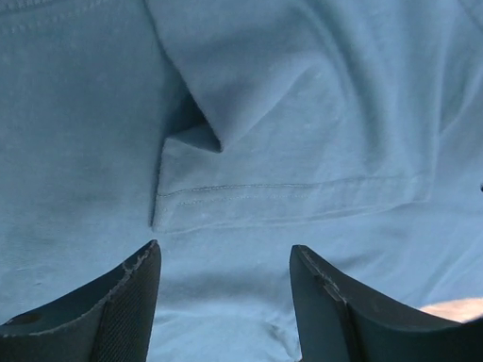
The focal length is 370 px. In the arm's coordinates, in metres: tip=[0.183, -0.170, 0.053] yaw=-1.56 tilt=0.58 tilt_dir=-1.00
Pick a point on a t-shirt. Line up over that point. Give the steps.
T-shirt: pixel (231, 122)
Where the gripper would land: (189, 208)
Error right in the image ≈ 0.014 m
Error up in the image ≈ 0.045 m
Image right, in the arm's axes = (cos(yaw), sin(yaw)) = (cos(-1.56), sin(-1.56)) = (0.011, -1.000)
Image up, in the arm's axes = (-sin(yaw), cos(yaw)) = (1.000, 0.011)
Move = error right * image right + error up * image up = 0.014 * (0.011, -1.000) + 0.045 * (1.000, 0.011) = (0.045, -0.014) m
New position = tip + move = (0.183, -0.170) + (0.045, -0.014) = (0.228, -0.184) m
Distance to move = sqrt(0.045^2 + (-0.014)^2) = 0.047 m
Lined up already (within 0.02 m)? 0.047 >= 0.02, so no
